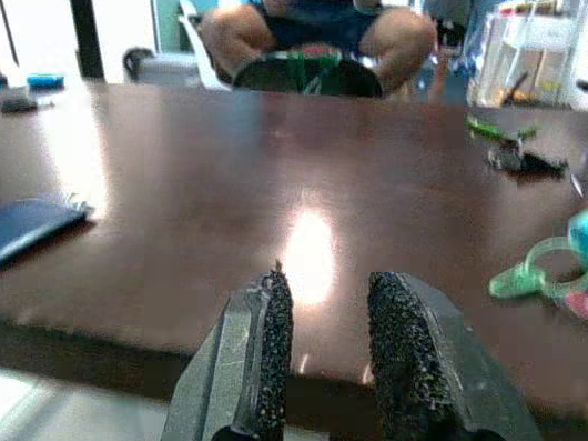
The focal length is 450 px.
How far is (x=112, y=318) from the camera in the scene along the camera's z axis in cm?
25.5

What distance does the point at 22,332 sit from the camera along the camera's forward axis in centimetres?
24.9

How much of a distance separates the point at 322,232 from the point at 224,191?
12.0 cm

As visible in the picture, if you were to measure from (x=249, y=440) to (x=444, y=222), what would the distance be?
33.7 centimetres

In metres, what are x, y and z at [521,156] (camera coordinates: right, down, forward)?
(0.262, -0.074, 0.523)

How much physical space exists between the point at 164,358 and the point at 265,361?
0.172m

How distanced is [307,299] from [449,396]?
0.208m

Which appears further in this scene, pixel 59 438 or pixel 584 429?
pixel 59 438

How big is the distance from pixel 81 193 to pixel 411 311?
0.397 metres

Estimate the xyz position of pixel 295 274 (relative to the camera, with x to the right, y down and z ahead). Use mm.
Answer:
(1, 36, 299)

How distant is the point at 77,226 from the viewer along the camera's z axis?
1.169 feet

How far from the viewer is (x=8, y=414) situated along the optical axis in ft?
3.289

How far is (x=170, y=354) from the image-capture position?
0.757 feet

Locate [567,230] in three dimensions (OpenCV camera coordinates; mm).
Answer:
(217, 8, 361)

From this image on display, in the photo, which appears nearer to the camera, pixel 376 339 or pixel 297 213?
pixel 376 339

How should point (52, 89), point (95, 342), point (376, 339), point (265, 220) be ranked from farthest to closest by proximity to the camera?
point (52, 89)
point (265, 220)
point (95, 342)
point (376, 339)

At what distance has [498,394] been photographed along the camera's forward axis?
0.231 ft

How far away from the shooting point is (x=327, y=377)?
21.5cm

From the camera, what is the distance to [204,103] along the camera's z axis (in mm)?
799

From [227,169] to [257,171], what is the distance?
1.31 inches

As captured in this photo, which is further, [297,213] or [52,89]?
[52,89]

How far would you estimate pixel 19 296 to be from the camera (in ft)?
0.888

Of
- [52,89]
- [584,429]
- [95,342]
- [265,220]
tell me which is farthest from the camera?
[52,89]
